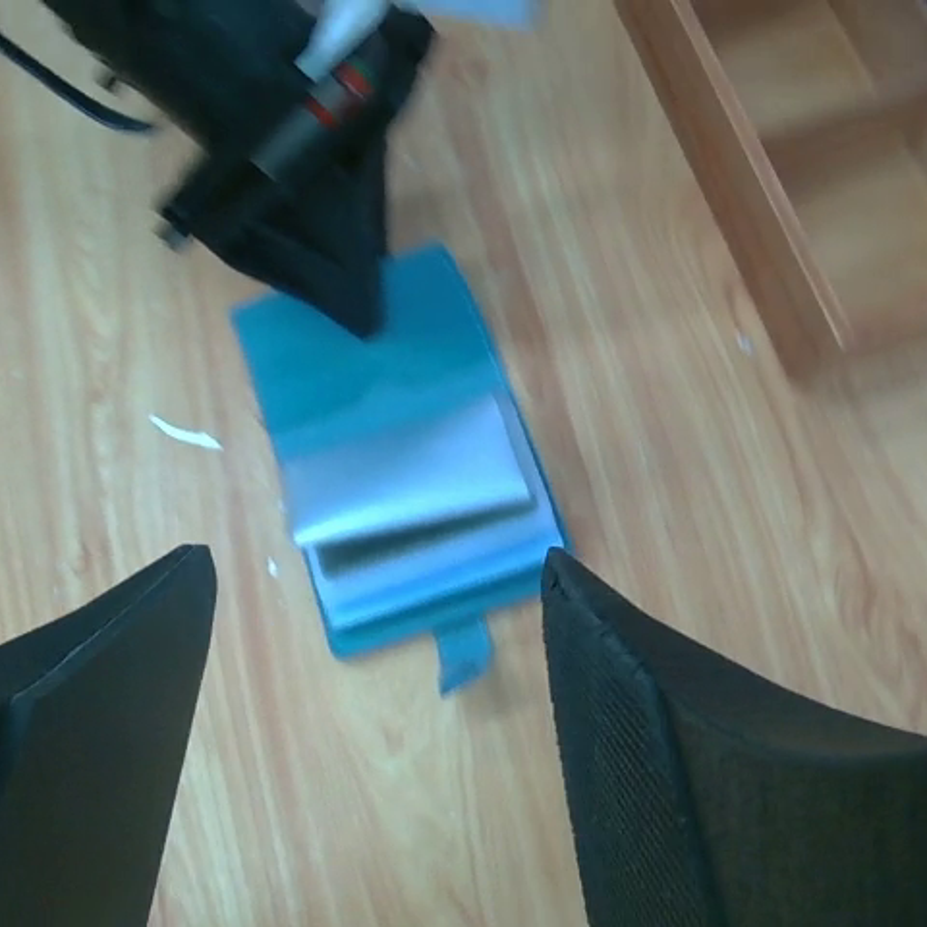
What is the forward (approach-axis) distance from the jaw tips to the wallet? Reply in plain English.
Measured along the approach axis, the fingertips are short of the wallet by 0.140 meters.
